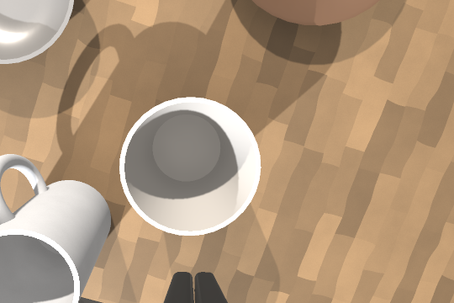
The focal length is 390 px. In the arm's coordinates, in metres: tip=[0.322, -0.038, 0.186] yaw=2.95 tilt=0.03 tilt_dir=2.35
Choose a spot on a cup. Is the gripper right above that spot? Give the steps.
Cup: at (190, 166)
Going straight down, the gripper lands at: (181, 167)
Offset right in the image ≈ 0.007 m
Offset up in the image ≈ 0.001 m
Image right, in the arm's axes = (cos(yaw), sin(yaw)) = (cos(2.95), sin(2.95)) = (-0.982, 0.190)
Image up, in the arm's axes = (-sin(yaw), cos(yaw)) = (-0.190, -0.982)
Move = offset right × image right + offset up × image up = 0.007 × (-0.982, 0.190) + 0.001 × (-0.190, -0.982) = (-0.007, 0.000) m
Goal = tip + move = (0.322, -0.038) + (-0.007, 0.000) = (0.315, -0.038) m
Length of the move = √((-0.007)² + 0.000²) = 0.007 m
Lined up (within 0.02 m)? 0.007 < 0.02, so yes
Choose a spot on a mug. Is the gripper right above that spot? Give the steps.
Mug: at (31, 259)
Going straight down, the gripper lands at: (181, 167)
Offset right in the image ≈ -0.115 m
Offset up in the image ≈ -0.067 m
Image right, in the arm's axes = (cos(yaw), sin(yaw)) = (cos(2.95), sin(2.95)) = (-0.982, 0.190)
Image up, in the arm's axes = (-sin(yaw), cos(yaw)) = (-0.190, -0.982)
Move = offset right × image right + offset up × image up = -0.115 × (-0.982, 0.190) + (-0.067) × (-0.190, -0.982) = (0.126, 0.044) m
Goal = tip + move = (0.322, -0.038) + (0.126, 0.044) = (0.448, 0.006) m
Length of the move = √(0.126² + 0.044²) = 0.133 m
Lined up (within 0.02 m)? 0.133 ≥ 0.02, so no
